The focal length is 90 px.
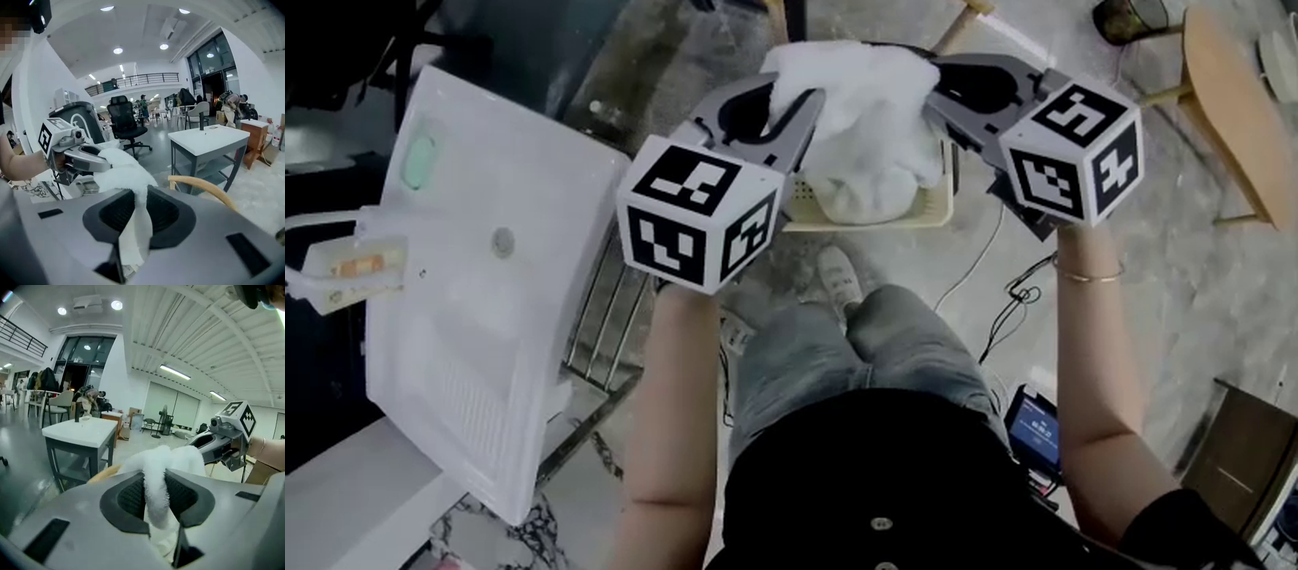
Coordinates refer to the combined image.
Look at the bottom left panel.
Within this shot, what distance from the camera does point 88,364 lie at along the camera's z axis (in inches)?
146.13

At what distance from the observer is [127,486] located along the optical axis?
0.221 ft

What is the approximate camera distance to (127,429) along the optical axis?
11.485ft

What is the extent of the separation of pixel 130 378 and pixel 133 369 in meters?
0.473

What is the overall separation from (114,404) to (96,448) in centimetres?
405.0

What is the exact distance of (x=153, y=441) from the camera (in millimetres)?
3166

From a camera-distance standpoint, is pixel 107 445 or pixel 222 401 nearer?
pixel 107 445

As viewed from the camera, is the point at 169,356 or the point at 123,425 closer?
the point at 169,356

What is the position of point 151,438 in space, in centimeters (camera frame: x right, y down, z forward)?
(36.9, 44.2, 338.2)

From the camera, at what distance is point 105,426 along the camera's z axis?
80.2cm

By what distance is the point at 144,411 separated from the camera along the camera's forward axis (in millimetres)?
4529

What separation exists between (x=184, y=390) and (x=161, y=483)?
555.1cm

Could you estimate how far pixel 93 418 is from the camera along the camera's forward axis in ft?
3.288

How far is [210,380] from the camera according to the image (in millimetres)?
2706

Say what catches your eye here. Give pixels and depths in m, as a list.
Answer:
- towel (157, 487): 0.089 m

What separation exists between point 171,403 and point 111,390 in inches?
128.59

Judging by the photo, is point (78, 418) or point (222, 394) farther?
point (222, 394)

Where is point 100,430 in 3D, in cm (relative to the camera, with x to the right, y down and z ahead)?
(-33.1, 2.4, 65.9)
